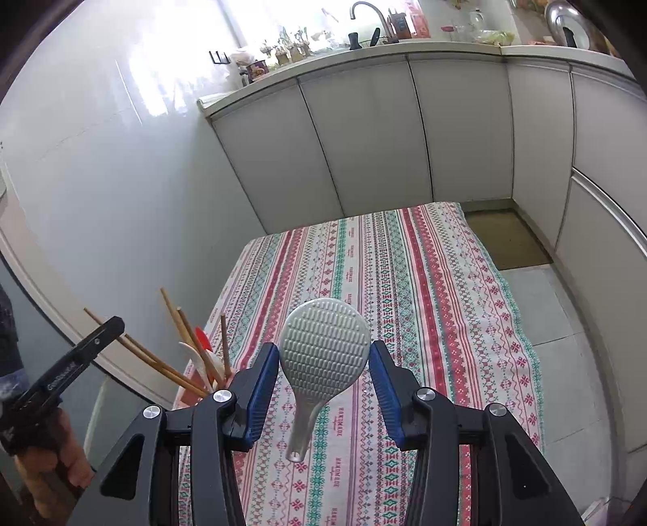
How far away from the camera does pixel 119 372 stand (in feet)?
1.06

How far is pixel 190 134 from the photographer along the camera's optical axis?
0.69 meters

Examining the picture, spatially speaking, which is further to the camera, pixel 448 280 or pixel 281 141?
pixel 281 141

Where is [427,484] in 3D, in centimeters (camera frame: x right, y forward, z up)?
(2.4, 4.1, -4.8)

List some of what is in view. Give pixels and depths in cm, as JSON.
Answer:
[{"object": "grey rice paddle", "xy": [323, 352], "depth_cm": 11.6}, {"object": "red utensil", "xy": [203, 338], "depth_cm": 28.8}, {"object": "white spoon", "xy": [198, 358], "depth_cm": 27.3}]

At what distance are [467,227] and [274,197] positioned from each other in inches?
32.64

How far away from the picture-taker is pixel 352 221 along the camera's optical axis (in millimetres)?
620

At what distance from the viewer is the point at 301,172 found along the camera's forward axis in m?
0.95

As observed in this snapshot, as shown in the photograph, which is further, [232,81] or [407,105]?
[232,81]

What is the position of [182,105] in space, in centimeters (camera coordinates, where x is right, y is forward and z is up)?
(-52.8, 62.7, 66.1)

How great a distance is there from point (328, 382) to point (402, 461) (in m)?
0.22

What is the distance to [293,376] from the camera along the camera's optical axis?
0.373 feet

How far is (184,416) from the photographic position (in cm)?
6.7

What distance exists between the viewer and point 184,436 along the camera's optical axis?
60 millimetres

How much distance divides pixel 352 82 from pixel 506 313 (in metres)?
0.84

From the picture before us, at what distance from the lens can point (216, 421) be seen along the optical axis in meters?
0.06

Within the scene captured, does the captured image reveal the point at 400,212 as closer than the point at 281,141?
Yes

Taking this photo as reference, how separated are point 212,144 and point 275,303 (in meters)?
0.77
